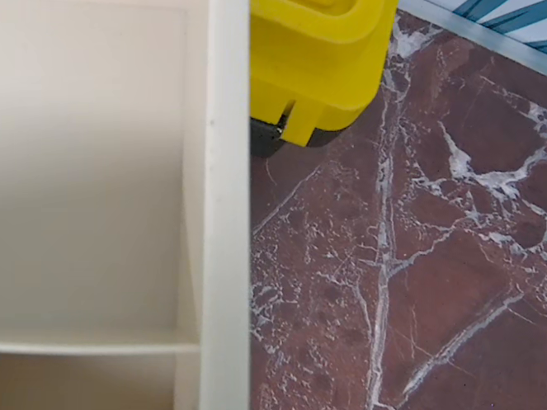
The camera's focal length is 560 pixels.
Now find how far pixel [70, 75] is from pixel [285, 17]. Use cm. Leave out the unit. 10.7
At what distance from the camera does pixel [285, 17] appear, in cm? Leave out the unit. 22.5
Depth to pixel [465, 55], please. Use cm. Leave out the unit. 45.8
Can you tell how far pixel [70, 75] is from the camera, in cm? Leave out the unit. 14.5
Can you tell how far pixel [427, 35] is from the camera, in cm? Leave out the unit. 45.4
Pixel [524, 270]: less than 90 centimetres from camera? Yes
